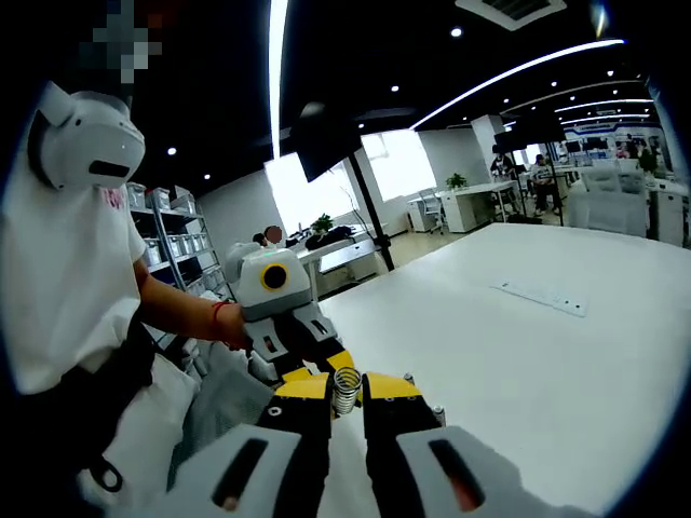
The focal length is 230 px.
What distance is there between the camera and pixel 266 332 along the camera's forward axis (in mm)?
201

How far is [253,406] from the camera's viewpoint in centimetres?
32.5

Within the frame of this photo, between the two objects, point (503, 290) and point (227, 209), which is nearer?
point (503, 290)

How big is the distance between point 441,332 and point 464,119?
6.39 metres

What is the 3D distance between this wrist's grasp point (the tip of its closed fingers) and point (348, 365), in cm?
4.7

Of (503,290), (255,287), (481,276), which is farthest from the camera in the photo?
(481,276)

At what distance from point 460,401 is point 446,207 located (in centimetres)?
411.2

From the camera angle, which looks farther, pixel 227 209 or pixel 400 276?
pixel 227 209

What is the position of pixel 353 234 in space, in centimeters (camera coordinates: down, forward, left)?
(-36.1, 244.2, -4.8)

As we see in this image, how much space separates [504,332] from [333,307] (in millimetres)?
567

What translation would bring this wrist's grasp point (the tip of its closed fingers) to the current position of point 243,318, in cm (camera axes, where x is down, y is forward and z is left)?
(-0.5, 10.5, 12.2)

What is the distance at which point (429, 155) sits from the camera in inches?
195.64

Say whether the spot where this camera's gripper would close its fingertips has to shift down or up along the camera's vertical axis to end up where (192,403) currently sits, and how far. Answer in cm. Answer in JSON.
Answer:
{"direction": "down", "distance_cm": 14.3}

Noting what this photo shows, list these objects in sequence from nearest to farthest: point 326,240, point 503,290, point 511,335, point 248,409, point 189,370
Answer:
point 248,409 → point 511,335 → point 503,290 → point 189,370 → point 326,240

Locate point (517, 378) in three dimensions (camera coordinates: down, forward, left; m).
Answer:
(0.174, 0.255, -0.266)

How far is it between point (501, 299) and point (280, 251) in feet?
1.69

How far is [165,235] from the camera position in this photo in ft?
5.35

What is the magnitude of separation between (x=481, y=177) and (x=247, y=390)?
22.825 ft

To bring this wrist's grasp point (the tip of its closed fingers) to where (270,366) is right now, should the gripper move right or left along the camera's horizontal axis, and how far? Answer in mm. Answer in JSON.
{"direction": "left", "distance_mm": 69}

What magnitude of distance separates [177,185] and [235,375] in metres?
5.01

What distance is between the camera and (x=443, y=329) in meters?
0.46

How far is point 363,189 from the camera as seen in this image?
1.05 meters

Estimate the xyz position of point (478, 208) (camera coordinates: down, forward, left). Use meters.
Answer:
(-1.088, 3.595, -2.374)

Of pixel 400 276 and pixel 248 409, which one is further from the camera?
pixel 400 276

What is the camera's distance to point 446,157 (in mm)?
5052

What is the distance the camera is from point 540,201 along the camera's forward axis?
292.4 centimetres

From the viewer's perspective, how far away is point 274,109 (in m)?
2.34
